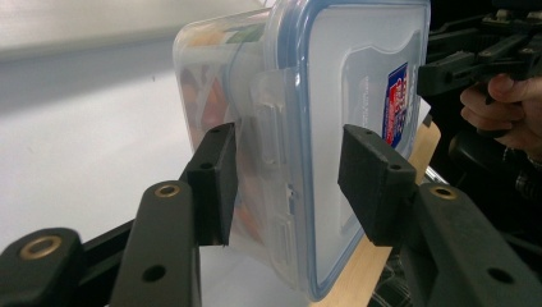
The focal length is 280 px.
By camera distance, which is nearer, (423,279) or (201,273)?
(423,279)

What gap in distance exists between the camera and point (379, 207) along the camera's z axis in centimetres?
8.5

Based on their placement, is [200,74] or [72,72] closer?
[200,74]

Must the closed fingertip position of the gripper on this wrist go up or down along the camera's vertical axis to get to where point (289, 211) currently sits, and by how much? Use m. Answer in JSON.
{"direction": "down", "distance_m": 0.022}

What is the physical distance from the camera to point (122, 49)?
24.4 cm

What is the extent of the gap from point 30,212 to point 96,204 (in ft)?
0.10

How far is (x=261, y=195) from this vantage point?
12.8cm

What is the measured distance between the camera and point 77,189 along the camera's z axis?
166 mm

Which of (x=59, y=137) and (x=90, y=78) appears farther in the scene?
(x=90, y=78)

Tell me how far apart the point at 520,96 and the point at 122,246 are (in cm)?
26.9

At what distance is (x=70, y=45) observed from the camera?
0.685 feet

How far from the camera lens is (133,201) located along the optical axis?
0.18 m

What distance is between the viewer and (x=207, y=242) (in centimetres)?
8.8

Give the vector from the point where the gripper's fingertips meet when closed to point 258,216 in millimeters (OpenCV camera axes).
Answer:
(-16, 29, 24)

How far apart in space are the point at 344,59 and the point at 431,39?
169mm

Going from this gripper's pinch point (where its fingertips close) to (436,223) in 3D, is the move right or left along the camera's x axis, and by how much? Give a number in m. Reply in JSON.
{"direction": "right", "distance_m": 0.028}

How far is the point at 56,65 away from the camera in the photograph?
20.6 cm

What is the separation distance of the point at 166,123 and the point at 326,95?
0.15 metres

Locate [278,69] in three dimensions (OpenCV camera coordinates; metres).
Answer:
(0.002, -0.030, 0.099)

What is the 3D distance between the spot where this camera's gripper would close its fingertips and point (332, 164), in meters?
0.03

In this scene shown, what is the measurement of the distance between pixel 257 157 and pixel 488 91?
0.20 meters

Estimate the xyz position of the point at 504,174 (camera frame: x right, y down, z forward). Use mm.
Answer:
(299, 27, 353)

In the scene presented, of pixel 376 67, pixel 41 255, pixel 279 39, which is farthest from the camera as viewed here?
pixel 376 67

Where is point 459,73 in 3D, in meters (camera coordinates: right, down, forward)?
(0.135, -0.058, 0.198)

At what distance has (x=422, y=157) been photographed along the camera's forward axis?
1.293ft

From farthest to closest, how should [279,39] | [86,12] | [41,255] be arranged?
[86,12] → [279,39] → [41,255]

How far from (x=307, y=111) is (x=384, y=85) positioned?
110mm
